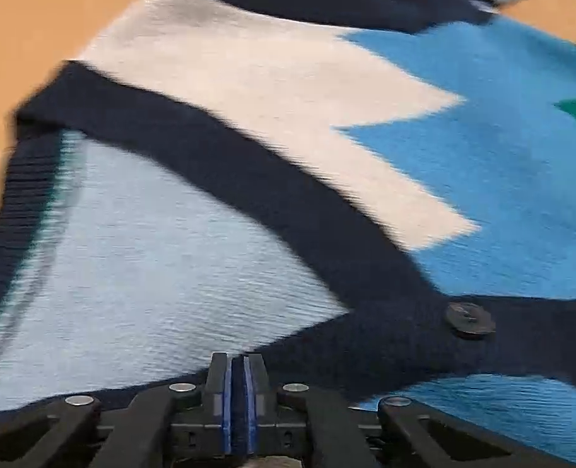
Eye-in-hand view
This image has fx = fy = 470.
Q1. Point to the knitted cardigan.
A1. <387, 169>

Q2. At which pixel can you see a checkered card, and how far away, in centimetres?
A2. Not visible

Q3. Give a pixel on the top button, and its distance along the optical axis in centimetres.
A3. <469, 319>, 16.2 centimeters

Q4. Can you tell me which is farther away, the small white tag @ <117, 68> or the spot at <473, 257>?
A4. Not visible

